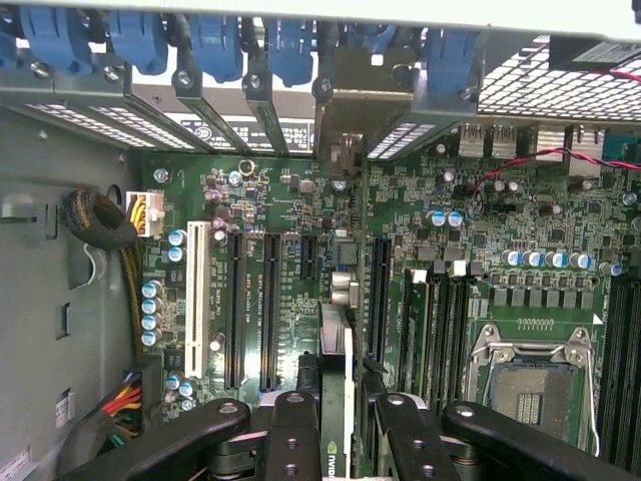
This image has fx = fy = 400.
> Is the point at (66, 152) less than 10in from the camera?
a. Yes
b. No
a. Yes
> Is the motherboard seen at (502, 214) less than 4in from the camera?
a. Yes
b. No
b. No
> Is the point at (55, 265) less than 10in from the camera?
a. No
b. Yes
b. Yes
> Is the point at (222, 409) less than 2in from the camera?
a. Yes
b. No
b. No
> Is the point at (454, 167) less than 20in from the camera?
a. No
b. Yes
b. Yes
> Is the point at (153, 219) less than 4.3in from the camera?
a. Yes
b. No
b. No
